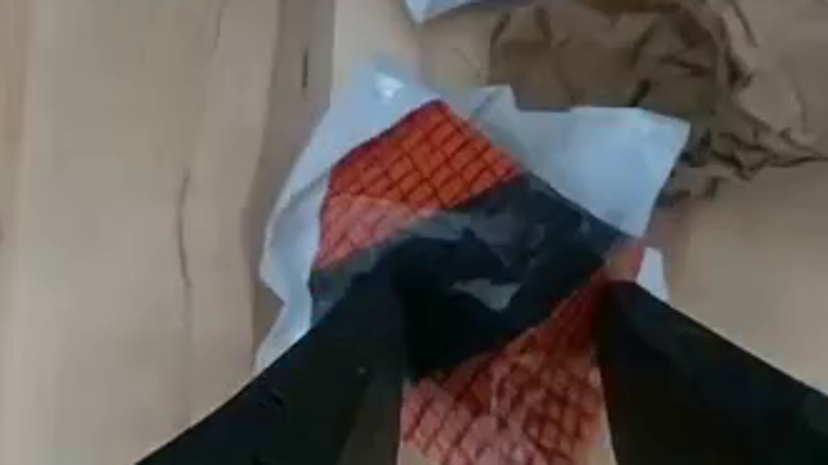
where's the white-and-red wrapper seen at x=491, y=428 from the tool tip, lateral vertical and depth
Answer: Left by 0.3 cm / down by 0.7 cm / back by 1.2 cm
